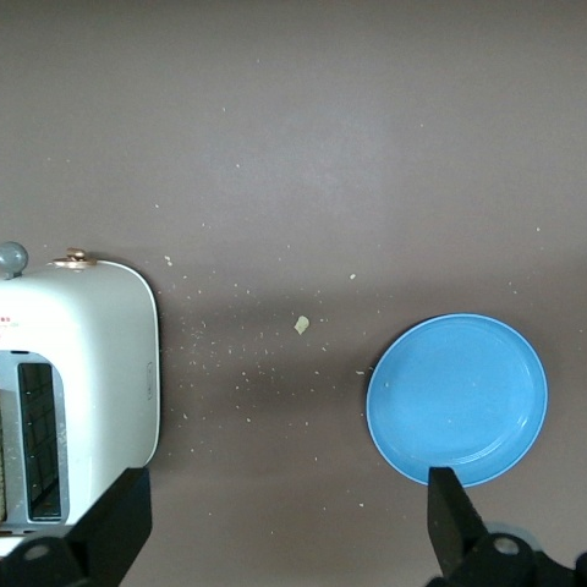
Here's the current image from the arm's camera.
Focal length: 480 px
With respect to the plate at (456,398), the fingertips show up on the left side of the frame.
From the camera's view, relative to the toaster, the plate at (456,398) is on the right.
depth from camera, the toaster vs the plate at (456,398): closer
